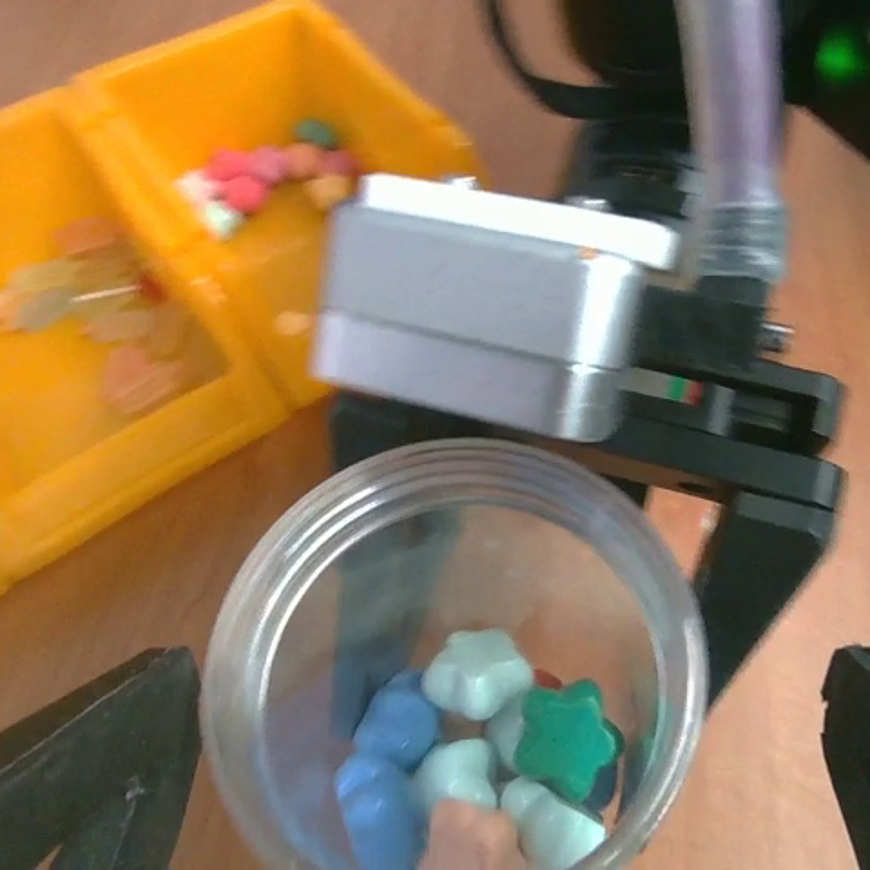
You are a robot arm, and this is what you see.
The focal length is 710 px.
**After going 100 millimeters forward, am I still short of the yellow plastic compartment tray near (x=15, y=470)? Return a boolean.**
True

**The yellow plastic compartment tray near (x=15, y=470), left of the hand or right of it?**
Left.

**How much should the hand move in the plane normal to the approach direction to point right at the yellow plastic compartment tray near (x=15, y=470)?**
Left 214 millimeters; down 68 millimeters.

